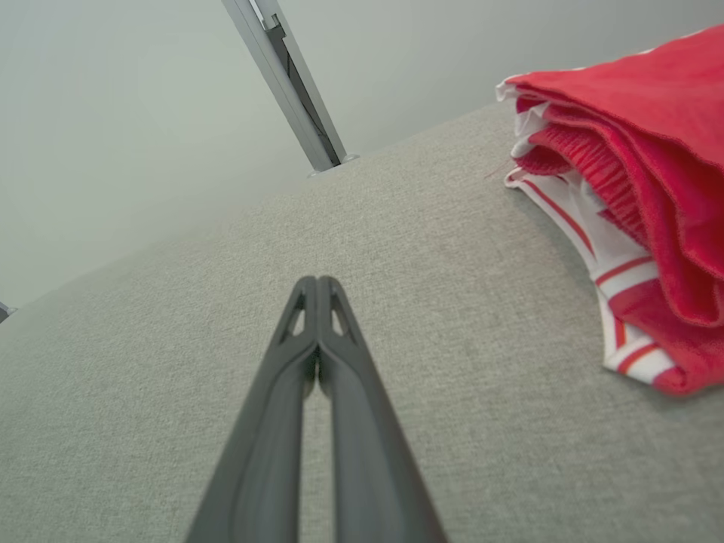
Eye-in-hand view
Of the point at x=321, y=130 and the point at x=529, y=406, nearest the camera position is the point at x=529, y=406.
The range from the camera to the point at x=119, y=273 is 43 cm.
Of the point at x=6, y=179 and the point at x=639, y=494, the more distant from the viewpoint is the point at x=6, y=179.
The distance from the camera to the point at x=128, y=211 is 74 cm.
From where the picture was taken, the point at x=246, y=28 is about 55 cm away.
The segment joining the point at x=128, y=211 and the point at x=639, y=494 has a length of 88 cm.
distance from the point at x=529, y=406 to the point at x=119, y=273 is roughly 46 cm
